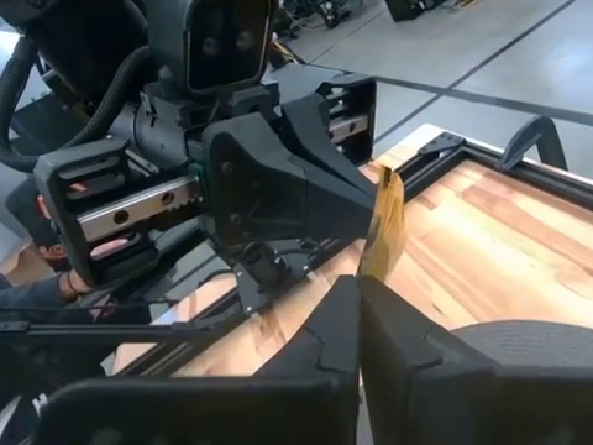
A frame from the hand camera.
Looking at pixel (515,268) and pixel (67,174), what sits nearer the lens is pixel (67,174).
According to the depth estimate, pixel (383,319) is 0.077 metres from the camera.
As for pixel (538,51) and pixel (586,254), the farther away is pixel (538,51).
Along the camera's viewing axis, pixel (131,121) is 0.228 metres out.
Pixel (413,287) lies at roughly 0.495 metres from the camera.
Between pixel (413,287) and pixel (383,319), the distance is 0.442 metres.
